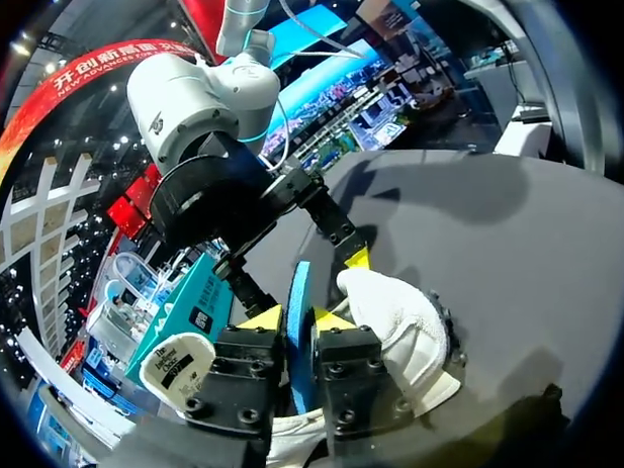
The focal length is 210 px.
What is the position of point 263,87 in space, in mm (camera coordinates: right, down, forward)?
(-63, -192, 228)

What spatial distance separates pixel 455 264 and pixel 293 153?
2.35m

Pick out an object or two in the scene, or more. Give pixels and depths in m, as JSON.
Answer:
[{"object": "insole", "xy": [296, 342], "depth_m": 0.092}]

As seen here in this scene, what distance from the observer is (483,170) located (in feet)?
0.74

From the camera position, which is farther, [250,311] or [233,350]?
[250,311]

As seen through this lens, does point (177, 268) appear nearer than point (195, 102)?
No

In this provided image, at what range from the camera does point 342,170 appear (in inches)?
28.19

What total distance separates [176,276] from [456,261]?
487.2 cm

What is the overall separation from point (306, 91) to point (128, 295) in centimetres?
504.2

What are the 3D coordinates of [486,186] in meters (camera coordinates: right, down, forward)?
(0.230, -0.061, 0.206)

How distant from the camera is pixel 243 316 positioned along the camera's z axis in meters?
0.44

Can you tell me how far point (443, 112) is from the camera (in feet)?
7.28

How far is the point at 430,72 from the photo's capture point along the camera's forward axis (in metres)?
2.39

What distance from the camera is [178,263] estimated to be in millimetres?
3974

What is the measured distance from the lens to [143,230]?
13.635 ft

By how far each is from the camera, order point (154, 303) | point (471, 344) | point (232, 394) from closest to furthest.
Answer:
point (232, 394), point (471, 344), point (154, 303)

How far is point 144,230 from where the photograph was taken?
4169 millimetres

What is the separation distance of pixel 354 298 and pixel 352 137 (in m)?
2.53
